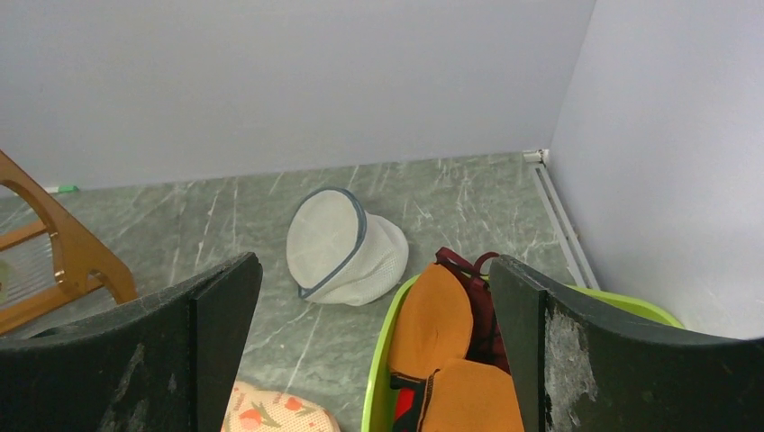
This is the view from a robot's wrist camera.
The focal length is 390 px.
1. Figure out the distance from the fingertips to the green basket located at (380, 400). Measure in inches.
13.6
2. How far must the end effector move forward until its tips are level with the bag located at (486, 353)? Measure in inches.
2.8
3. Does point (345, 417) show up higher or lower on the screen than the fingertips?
lower
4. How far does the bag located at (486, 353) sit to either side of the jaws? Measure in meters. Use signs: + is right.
0.109
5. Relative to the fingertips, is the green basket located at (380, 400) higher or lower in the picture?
lower
